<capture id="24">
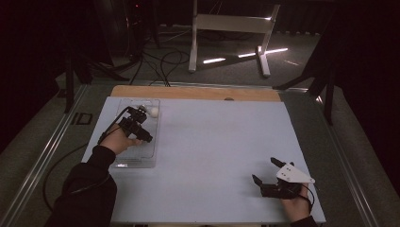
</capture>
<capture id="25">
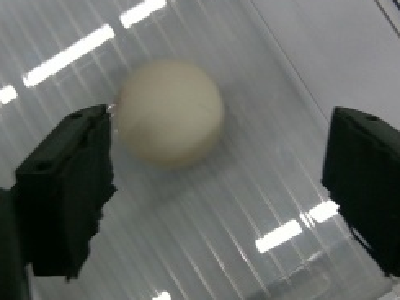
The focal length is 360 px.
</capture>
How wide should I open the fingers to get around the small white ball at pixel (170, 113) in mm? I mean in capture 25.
43 mm

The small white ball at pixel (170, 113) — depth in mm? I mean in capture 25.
137 mm

